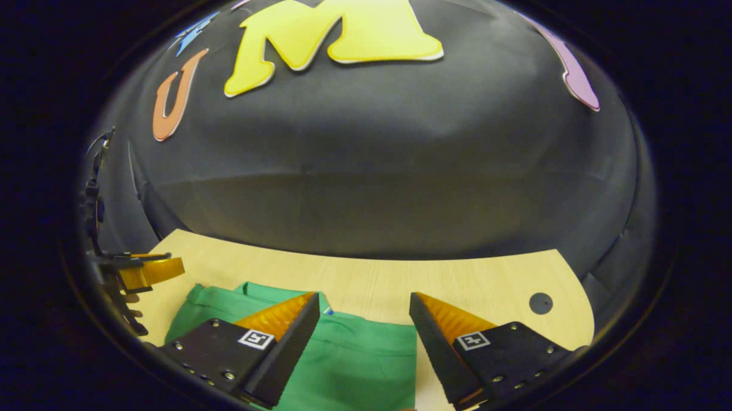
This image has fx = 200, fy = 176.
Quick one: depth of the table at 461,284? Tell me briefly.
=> It's roughly 0.251 metres from the lens.
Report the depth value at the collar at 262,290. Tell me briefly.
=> Maybe 0.249 metres.
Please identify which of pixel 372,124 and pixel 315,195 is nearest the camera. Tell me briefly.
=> Should be pixel 372,124.
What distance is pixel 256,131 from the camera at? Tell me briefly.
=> About 0.237 metres.
